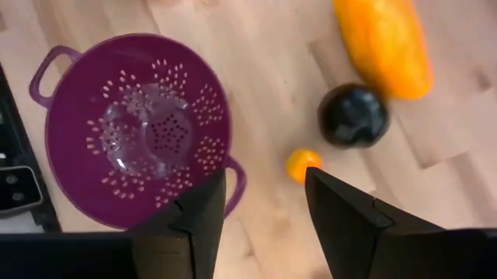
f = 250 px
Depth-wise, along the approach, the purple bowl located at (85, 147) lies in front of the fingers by 108 mm.
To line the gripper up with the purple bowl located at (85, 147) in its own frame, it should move 153 mm to the left and 29 mm down.
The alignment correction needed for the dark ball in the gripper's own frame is 74 mm to the right and 2 mm up.
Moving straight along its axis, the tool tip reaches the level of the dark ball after 97 mm.
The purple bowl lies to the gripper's left.
